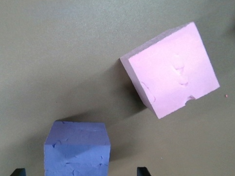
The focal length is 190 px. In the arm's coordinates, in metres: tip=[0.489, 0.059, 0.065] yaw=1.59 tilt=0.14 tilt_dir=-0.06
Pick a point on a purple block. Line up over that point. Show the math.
Purple block: pixel (76, 159)
Where the gripper would land: (82, 161)
Error right in the picture ≈ -0.006 m
Error up in the picture ≈ 0.002 m
Picture right, in the arm's axes = (cos(yaw), sin(yaw)) = (cos(1.59), sin(1.59)) = (-0.019, 1.000)
Picture up, in the arm's axes = (-sin(yaw), cos(yaw)) = (-1.000, -0.019)
Move = error right × picture right + error up × picture up = -0.006 × (-0.019, 1.000) + 0.002 × (-1.000, -0.019) = (-0.002, -0.006) m
Target = tip + move = (0.489, 0.059) + (-0.002, -0.006) = (0.487, 0.053) m
Length of the move = √((-0.002)² + (-0.006)²) = 0.006 m
Lined up already (within 0.02 m)? 0.006 < 0.02, so yes
